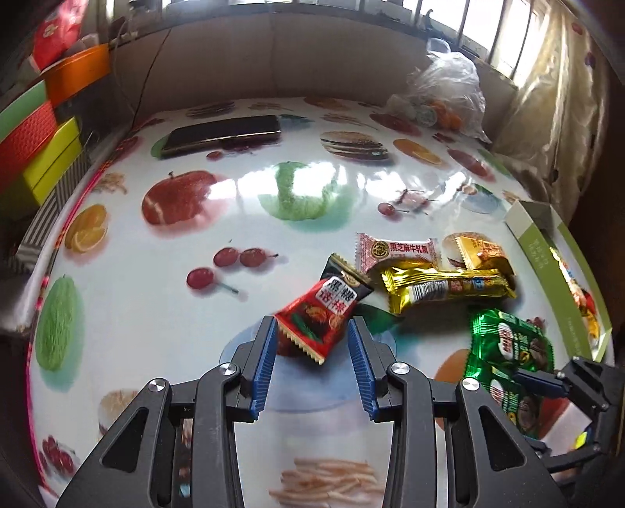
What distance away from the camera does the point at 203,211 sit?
19.5cm

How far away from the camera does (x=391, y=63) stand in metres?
0.38

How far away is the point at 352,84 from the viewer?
1.370 feet

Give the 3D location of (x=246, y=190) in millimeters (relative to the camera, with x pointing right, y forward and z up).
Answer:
(-61, 215, 68)

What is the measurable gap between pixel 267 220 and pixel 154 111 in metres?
0.42

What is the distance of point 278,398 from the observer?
120mm

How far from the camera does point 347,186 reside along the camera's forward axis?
231 mm

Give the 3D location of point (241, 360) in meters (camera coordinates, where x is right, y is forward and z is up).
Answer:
(-0.027, 0.084, -0.038)

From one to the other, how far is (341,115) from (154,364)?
0.42 metres

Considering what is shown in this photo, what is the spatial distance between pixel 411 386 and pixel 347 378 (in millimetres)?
70

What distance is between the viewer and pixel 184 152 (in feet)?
0.83

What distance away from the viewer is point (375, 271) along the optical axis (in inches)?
6.57

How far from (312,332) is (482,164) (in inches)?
17.28

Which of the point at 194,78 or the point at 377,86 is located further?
the point at 377,86

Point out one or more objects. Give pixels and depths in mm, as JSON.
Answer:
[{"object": "red-and-black snack packet", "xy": [322, 313], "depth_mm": 139}, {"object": "glossy food-print cloth", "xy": [195, 254], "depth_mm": 169}, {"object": "long gold packet", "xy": [449, 287], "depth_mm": 148}, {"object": "pink packet", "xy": [399, 252], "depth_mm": 166}, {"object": "black phone", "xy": [223, 135], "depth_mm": 265}, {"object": "small gold packet", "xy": [483, 254], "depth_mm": 174}]

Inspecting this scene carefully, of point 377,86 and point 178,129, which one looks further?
point 377,86

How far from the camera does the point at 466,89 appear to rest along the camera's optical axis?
301 millimetres

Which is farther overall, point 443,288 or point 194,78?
point 194,78
